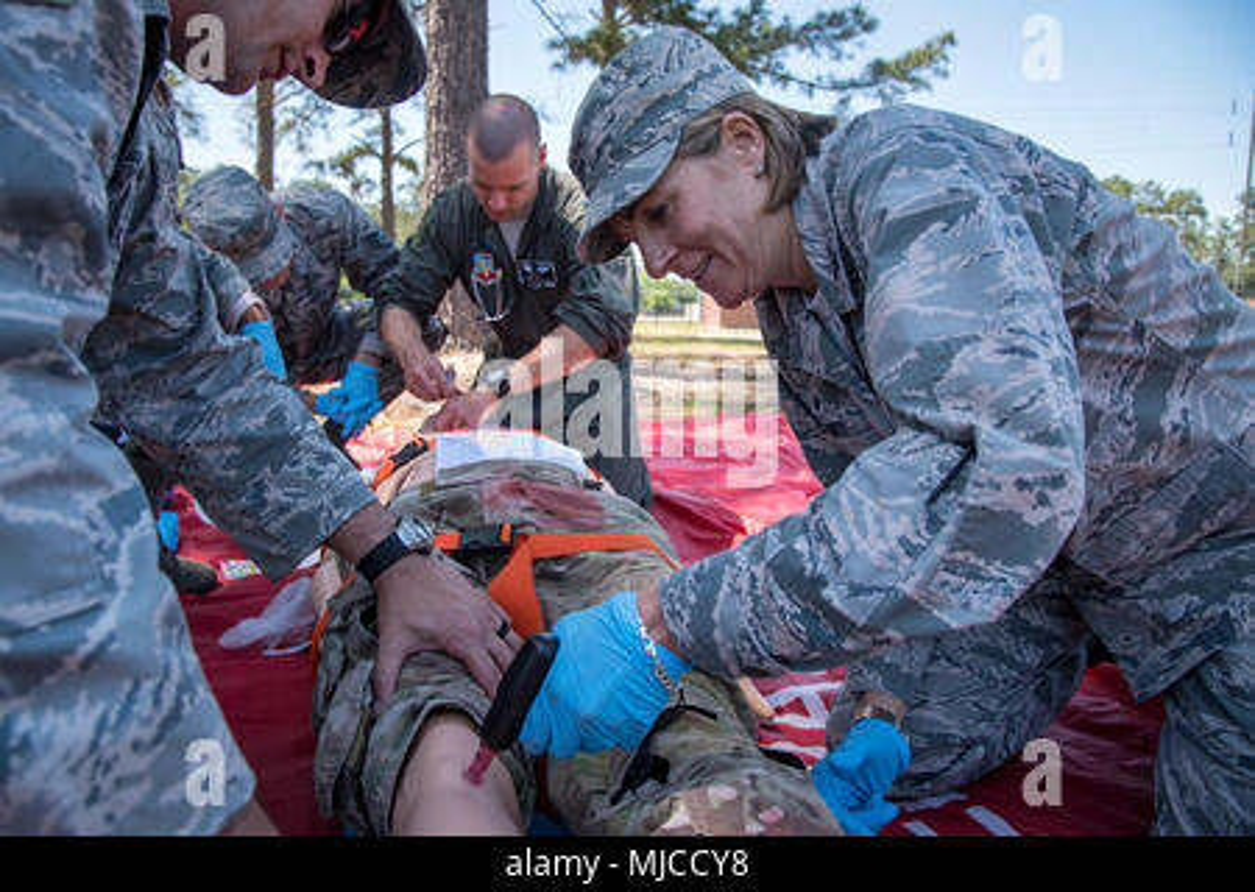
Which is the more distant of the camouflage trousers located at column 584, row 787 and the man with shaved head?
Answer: The man with shaved head.
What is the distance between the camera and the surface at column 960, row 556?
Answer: Roughly 0.803m.
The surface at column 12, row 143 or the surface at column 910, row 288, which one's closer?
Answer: The surface at column 12, row 143.
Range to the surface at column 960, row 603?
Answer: Roughly 0.809m.
